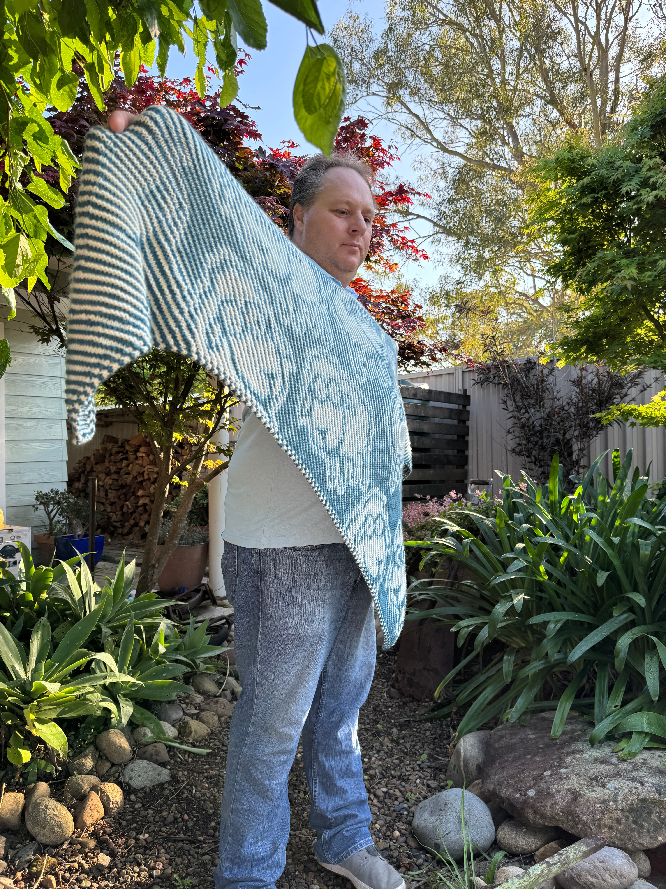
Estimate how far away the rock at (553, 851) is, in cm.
161.1
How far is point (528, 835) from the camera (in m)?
1.684
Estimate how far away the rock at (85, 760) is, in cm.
185.2
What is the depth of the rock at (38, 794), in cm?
170.0
